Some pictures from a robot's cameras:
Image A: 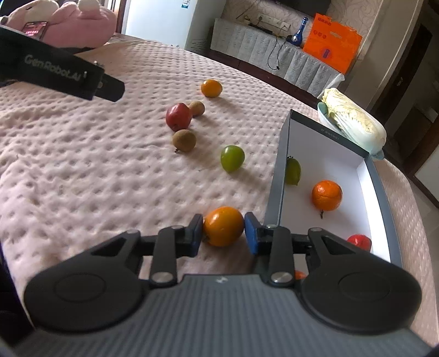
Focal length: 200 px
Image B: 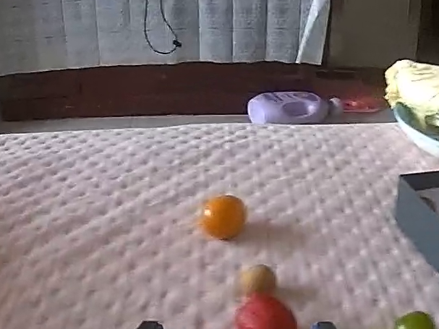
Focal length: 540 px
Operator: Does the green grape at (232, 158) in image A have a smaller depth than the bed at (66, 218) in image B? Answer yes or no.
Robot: Yes.
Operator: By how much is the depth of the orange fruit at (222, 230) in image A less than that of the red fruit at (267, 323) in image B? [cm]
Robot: 16.7
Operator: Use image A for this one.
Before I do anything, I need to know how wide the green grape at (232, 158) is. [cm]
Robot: 3.0
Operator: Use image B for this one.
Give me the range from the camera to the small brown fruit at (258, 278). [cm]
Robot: 34.7
